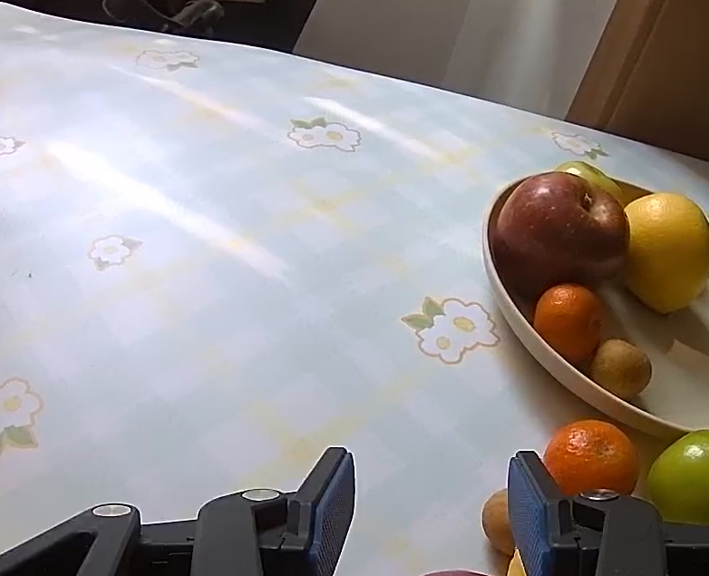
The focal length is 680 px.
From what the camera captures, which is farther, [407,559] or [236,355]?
[236,355]

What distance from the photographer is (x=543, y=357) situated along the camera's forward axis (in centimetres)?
27.8

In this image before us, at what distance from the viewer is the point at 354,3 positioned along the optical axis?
1062 millimetres

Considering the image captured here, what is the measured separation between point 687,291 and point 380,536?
0.207 metres

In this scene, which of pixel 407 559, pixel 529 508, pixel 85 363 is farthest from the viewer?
pixel 85 363

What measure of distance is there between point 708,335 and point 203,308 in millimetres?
266

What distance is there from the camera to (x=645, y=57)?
1.662 feet

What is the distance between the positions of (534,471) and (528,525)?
0.056ft

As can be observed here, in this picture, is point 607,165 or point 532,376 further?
point 607,165

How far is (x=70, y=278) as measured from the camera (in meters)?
0.281

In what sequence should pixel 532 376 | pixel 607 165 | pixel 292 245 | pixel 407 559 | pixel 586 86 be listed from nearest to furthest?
1. pixel 407 559
2. pixel 532 376
3. pixel 292 245
4. pixel 607 165
5. pixel 586 86

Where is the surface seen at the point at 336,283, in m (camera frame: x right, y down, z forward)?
(-0.008, -0.002, 0.315)

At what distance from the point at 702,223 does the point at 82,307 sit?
0.987 feet

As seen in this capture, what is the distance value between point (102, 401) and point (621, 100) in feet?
1.587

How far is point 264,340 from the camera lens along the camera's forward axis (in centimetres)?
28.1

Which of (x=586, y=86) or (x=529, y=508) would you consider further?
(x=586, y=86)

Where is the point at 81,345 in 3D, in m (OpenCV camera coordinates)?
(-0.111, 0.022, 0.257)

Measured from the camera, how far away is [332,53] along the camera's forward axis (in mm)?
1120

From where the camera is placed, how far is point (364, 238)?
344 mm

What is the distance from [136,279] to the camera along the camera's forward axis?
290 mm

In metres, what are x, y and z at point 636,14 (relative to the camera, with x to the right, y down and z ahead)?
(0.230, -0.232, 0.498)

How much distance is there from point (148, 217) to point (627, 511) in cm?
27.8

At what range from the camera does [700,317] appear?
0.348 m
